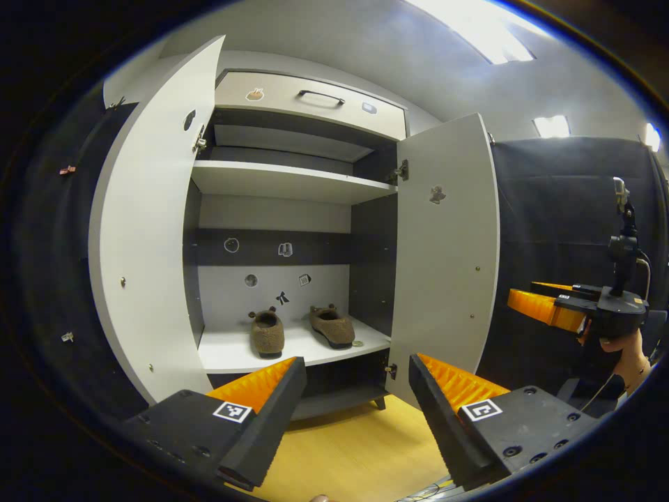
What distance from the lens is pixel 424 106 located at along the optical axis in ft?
6.529

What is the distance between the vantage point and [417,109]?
6.613ft

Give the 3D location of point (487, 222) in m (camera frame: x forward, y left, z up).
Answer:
(0.309, -0.256, 0.057)

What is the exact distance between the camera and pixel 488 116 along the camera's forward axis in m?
1.669

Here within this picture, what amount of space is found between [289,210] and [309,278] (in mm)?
261

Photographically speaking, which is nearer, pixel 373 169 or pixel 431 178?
pixel 431 178

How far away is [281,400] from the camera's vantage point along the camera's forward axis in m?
0.091

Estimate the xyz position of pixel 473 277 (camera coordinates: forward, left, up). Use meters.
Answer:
(0.333, -0.242, -0.052)

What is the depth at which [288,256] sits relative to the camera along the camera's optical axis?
2.303 feet

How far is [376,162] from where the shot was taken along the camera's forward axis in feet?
2.036

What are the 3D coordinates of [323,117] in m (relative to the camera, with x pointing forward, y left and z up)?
(0.449, 0.036, 0.365)

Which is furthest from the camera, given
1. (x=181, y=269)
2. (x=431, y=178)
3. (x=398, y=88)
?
(x=398, y=88)

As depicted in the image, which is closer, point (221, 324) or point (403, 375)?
point (403, 375)

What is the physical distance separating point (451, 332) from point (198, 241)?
70.7 centimetres

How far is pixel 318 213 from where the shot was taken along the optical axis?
0.740m

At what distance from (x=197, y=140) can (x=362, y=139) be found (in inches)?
16.75

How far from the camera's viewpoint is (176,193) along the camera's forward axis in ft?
0.897

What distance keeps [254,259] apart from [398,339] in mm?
491

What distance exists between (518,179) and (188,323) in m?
1.185

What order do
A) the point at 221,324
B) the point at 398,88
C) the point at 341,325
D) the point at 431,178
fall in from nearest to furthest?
the point at 431,178 < the point at 341,325 < the point at 221,324 < the point at 398,88

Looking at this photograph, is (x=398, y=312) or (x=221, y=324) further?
(x=221, y=324)

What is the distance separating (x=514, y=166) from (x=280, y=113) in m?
0.934

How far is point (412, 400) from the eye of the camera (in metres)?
0.422
